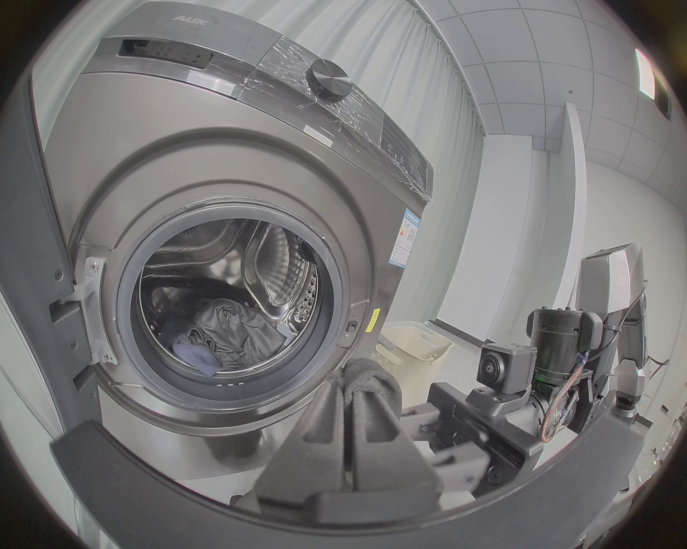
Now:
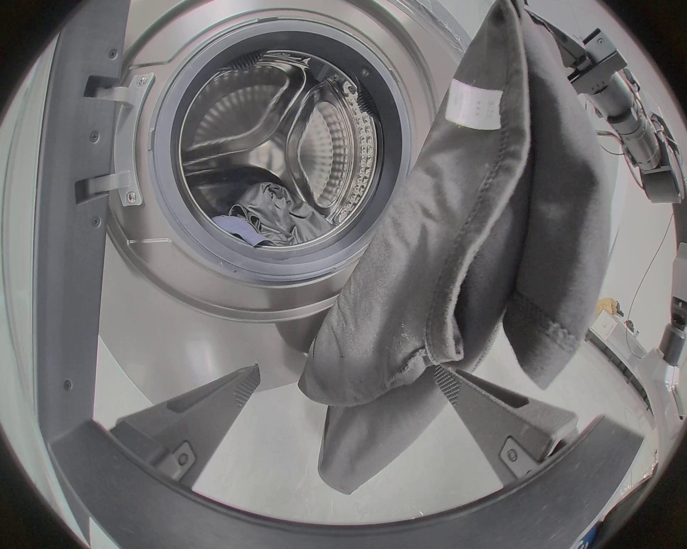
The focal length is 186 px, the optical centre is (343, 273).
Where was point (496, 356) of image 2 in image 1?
hidden
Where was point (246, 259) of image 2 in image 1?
[202, 399]
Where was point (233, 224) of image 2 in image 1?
[190, 354]
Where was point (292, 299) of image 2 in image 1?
[242, 419]
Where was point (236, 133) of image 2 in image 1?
[198, 244]
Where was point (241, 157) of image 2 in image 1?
[202, 267]
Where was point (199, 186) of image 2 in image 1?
[163, 287]
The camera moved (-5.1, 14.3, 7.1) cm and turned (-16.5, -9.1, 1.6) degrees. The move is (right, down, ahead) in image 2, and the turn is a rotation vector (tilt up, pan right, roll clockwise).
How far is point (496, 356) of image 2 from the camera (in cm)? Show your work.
Match in image 1: hidden, so can't triangulate
Depth ≈ 63.5 cm
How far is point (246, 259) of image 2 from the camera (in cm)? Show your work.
Match in image 1: (202, 399)
Lens distortion: too large to triangulate
Depth ≈ 21.6 cm
